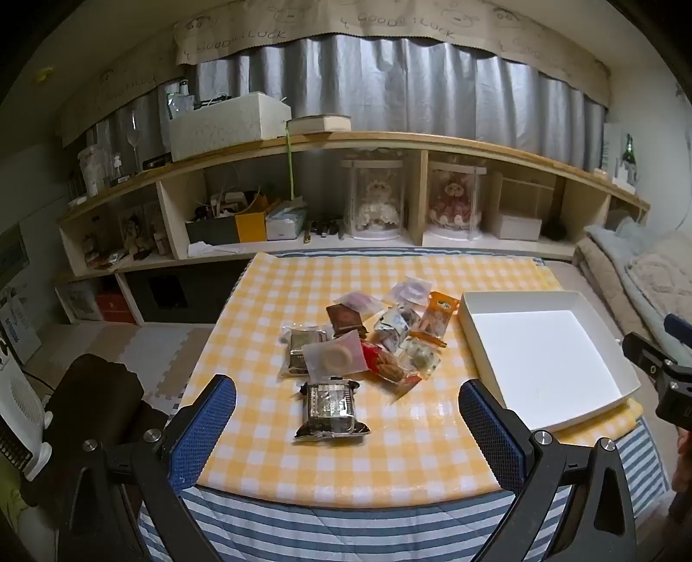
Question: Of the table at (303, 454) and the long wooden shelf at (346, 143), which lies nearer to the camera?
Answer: the table

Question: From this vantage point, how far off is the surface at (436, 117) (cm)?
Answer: around 70.5 centimetres

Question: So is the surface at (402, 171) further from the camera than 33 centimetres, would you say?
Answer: yep

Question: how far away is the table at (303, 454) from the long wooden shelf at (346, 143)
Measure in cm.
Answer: around 57.2 centimetres

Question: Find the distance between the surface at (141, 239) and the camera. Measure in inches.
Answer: around 29.9 inches

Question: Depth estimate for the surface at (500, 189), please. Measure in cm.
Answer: around 65.3 centimetres

